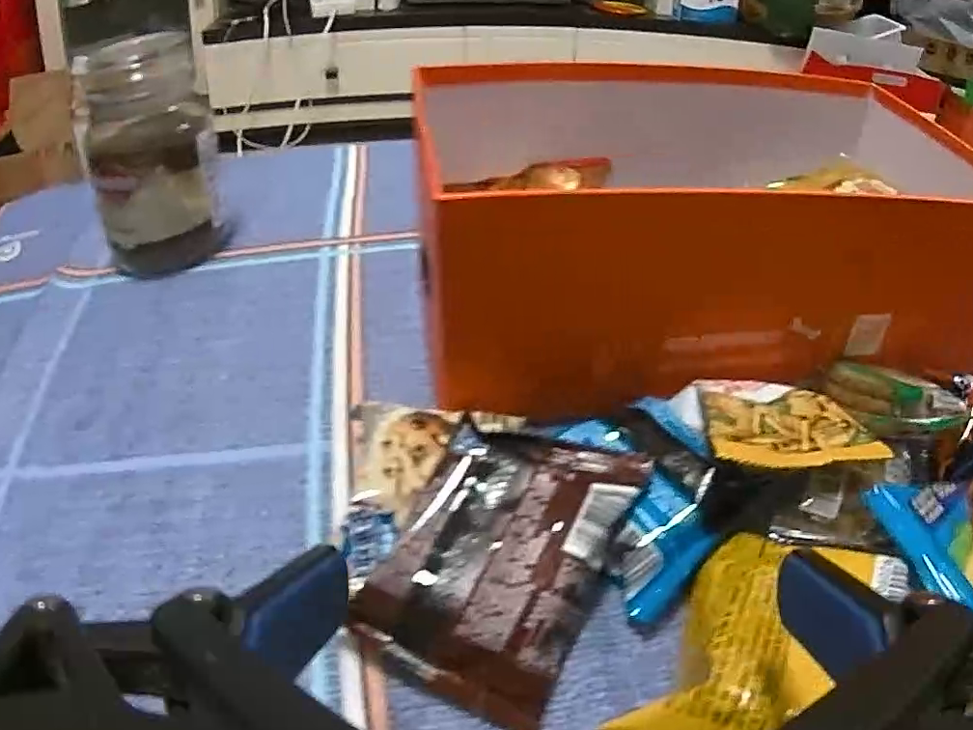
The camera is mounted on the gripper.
Does a 30mm opening suffice to grasp the dark brown packet at (x=477, y=604) across its width?
(a) No
(b) Yes
-> (a) No
In three-dimensional space, how far apart are the yellow packet at (x=798, y=430) and the orange box at (x=589, y=299)?
(a) 90mm
(b) 273mm
(c) 477mm
(d) 157mm
-> (a) 90mm
